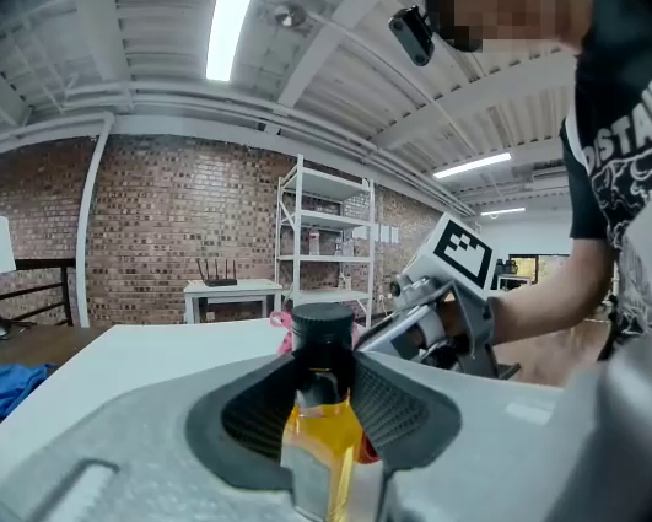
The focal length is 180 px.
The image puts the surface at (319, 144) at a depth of 8 feet.
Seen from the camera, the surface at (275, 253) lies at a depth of 7 feet.
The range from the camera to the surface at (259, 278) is 7 feet.
